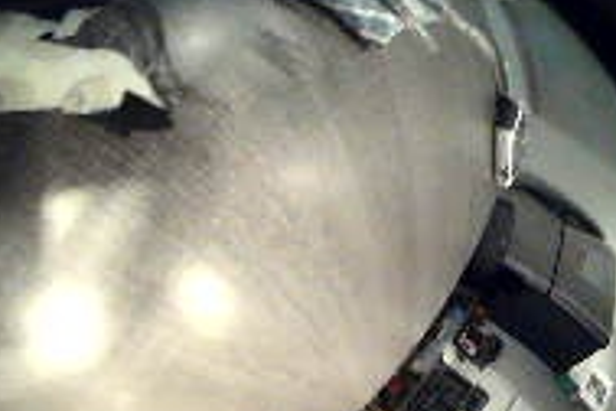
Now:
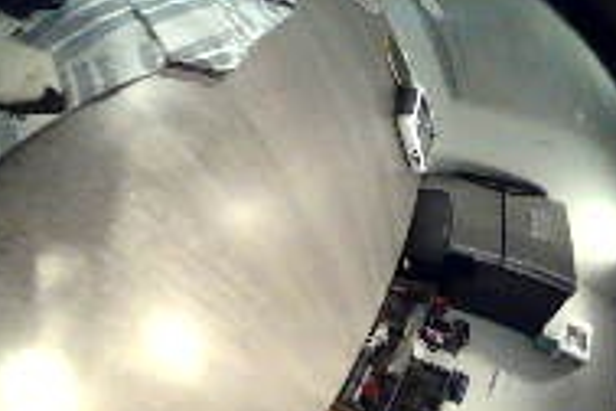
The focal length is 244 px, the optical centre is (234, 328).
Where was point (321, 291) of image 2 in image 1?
[399, 299]
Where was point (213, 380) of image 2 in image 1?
[284, 383]
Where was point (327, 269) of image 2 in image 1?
[412, 277]
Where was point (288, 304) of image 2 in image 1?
[371, 312]
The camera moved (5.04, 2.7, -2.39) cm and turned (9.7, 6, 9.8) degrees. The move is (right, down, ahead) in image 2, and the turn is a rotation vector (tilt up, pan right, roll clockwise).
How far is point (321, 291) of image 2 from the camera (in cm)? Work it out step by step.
Match in image 1: (399, 299)
Lens distortion: too large to triangulate
Estimated depth ≈ 29.2 cm
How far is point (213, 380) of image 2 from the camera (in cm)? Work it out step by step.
Match in image 1: (284, 383)
Lens distortion: small
Corrected for the turn = (284, 383) rotated by (-9.7, -6, -9.8) degrees = (272, 419)
Shift in x = 272 - 213 = 59 px
Pixels from centre = 272 - 234 = 38 px
Depth = (focal length · move right - pixels from centre · move ahead) / shift = (244 · 5.04 - 38 · (-2.39)) / 59 = (1229.76 - (-90.82)) / 59 = 1320.58 / 59 = 22.4 cm
